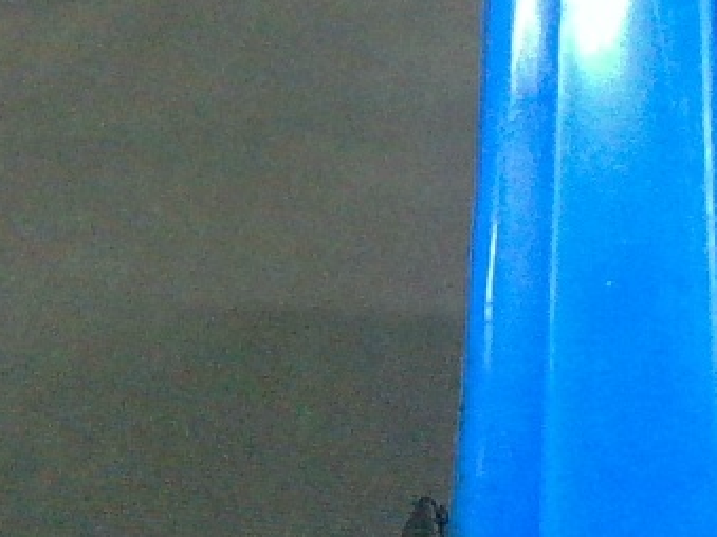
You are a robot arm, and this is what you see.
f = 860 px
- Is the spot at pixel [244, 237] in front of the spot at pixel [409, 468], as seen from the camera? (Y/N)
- N
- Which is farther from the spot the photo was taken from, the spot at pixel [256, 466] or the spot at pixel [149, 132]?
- the spot at pixel [149, 132]
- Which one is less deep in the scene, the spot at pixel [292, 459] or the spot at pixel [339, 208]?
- the spot at pixel [292, 459]
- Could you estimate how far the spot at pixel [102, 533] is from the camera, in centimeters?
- 34 centimeters
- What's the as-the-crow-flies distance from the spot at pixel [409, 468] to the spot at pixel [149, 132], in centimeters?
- 26 centimeters
